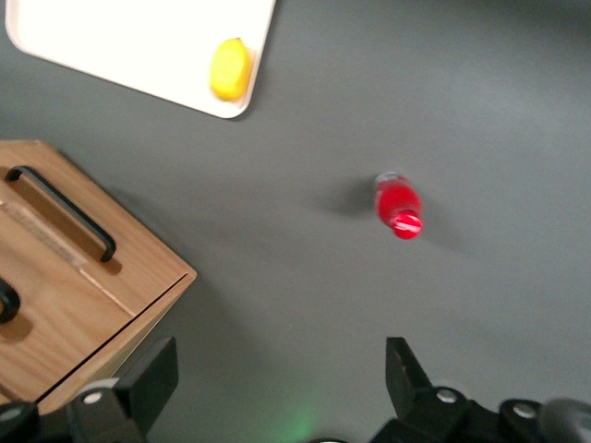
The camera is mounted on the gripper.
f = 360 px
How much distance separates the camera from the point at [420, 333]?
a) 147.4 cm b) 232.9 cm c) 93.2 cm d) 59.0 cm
d
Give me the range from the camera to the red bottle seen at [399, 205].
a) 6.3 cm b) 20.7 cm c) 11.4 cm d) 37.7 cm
d
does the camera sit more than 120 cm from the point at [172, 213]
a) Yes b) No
b
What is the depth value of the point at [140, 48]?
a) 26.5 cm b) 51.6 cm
b
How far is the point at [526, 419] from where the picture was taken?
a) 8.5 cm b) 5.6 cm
a
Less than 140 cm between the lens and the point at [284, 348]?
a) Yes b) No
a
